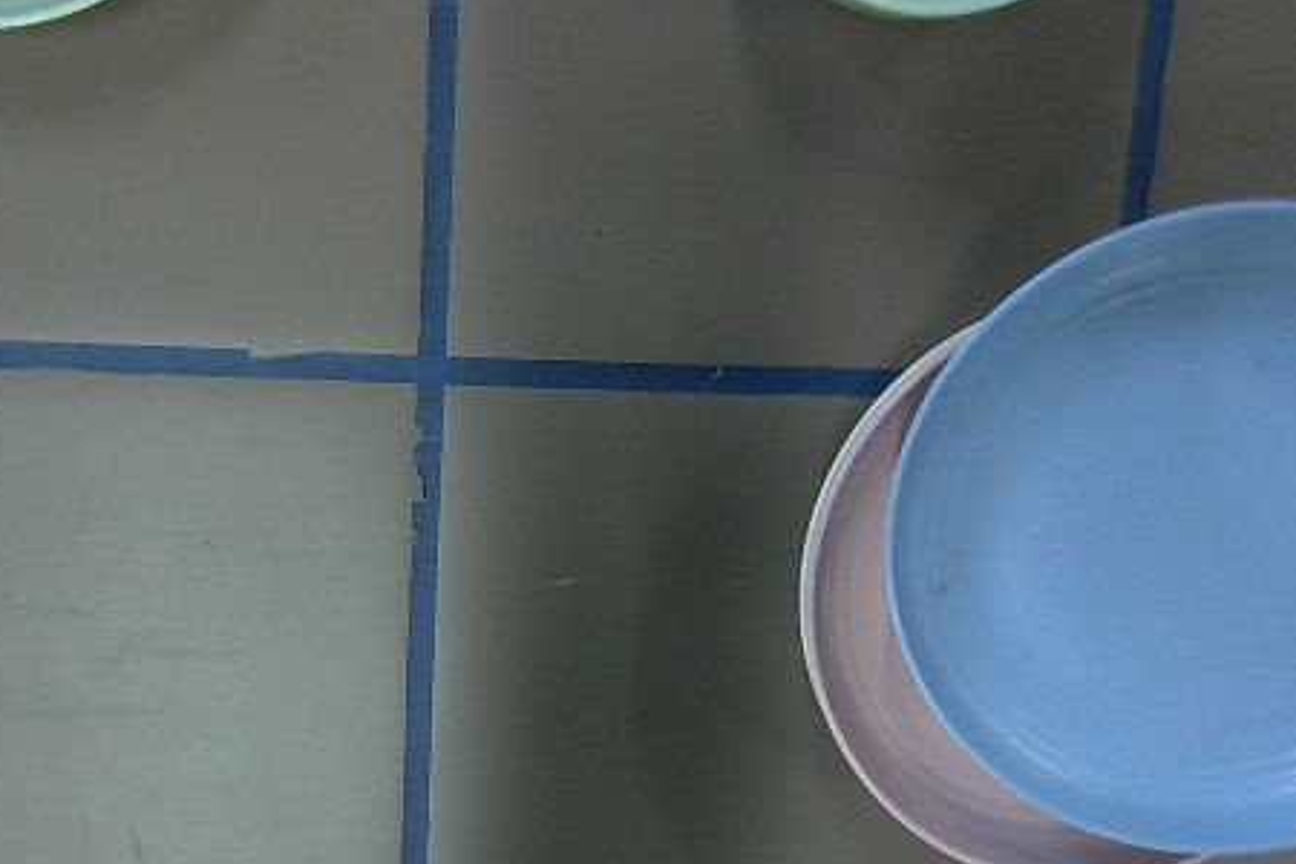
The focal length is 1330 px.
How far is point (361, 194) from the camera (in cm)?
46.7
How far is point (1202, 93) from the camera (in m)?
0.458
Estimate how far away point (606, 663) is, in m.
0.498
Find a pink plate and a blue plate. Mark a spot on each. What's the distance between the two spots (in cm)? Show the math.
Pink plate: pixel (897, 750), depth ≈ 49.1 cm
Blue plate: pixel (1127, 499), depth ≈ 46.7 cm
Offset in the image plane ≈ 11.6 cm
Depth offset = 49.1 − 46.7 = 2.4 cm
Straight-line distance = √(offset in the image plane² + depth offset²) = √(11.6² + 2.4²) = 11.8 cm
